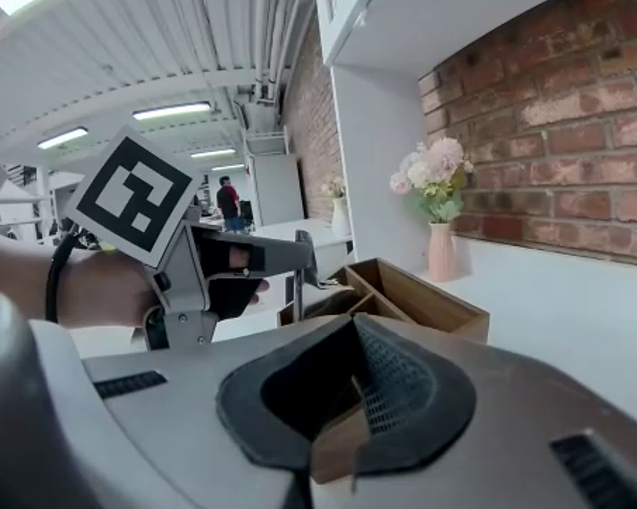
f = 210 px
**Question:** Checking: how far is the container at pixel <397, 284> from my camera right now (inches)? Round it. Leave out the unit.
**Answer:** 11

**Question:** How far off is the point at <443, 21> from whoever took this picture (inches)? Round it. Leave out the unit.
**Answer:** 7

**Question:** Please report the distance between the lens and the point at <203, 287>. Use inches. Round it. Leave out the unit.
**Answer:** 5

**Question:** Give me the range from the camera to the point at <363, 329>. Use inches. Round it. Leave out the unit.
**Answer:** 4

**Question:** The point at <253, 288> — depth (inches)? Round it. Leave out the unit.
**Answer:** 8

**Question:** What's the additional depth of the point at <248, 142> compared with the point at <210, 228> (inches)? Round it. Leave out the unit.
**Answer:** 104

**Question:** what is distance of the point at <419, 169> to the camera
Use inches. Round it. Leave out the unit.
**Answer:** 12

